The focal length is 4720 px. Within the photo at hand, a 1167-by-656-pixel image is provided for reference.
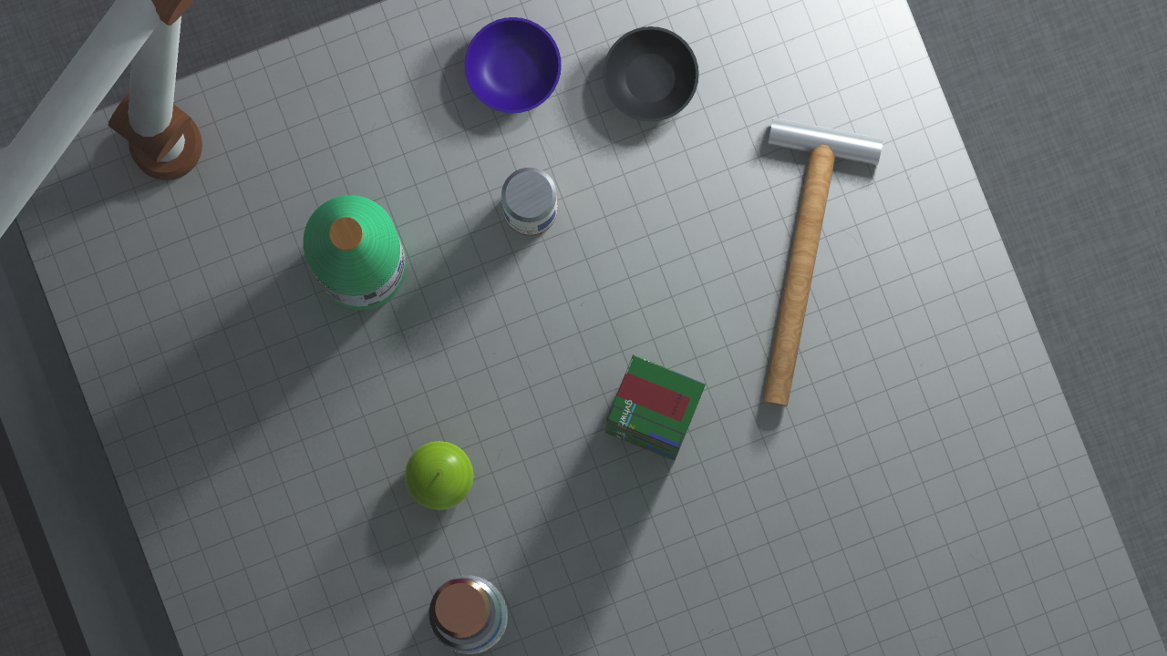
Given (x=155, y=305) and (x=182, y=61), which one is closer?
(x=155, y=305)

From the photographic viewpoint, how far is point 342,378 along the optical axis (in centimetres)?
462.6

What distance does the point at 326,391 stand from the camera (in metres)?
4.625

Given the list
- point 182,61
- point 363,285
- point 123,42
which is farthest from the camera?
point 182,61

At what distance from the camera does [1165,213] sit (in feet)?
18.119

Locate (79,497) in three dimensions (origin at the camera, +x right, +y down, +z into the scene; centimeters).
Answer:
(-48.2, 16.2, 451.2)

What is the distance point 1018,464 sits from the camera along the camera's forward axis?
15.155ft

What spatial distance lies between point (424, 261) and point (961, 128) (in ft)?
3.579

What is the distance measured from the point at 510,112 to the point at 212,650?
0.600 meters

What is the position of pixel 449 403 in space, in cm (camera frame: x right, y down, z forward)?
(-13.2, 7.4, 462.4)

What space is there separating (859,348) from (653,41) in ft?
1.193

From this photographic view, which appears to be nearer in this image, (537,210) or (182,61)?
(537,210)

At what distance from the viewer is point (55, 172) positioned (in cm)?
464.2

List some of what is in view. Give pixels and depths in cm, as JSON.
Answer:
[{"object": "can", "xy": [529, 201], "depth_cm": 450.5}]

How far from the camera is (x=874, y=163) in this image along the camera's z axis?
462.6 centimetres

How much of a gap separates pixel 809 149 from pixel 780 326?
0.579 feet

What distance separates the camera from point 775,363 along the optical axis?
4.604 metres

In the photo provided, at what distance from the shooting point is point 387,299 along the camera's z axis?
4.616 m
